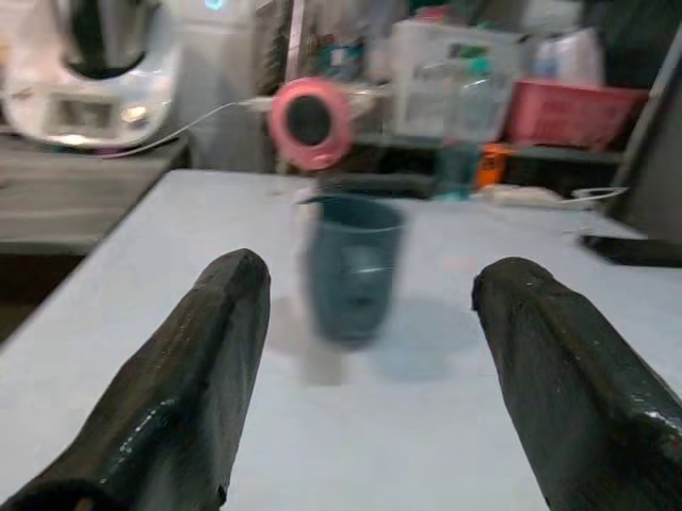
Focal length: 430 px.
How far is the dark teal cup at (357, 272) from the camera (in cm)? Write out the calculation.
Actual size ~ 5.8 cm
Opposite edges: (306, 263), (393, 279)
Size in pixels = sqrt((393 - 306)**2 + (279 - 263)**2) = 88 px
Distance = focal length * actual size / size in pixels = 430 * 5.8 / 88 = 28.3 cm
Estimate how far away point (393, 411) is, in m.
0.263
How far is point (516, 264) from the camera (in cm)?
9.2
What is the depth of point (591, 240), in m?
0.594
